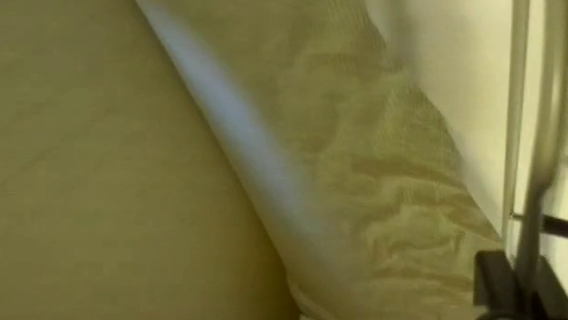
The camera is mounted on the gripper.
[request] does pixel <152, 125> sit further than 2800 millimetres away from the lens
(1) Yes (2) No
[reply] (2)
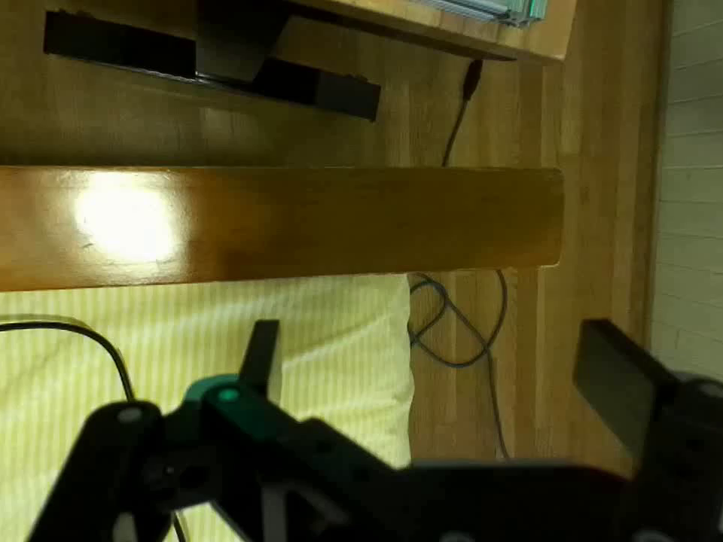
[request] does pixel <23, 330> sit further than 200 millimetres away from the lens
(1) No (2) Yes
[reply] (2)
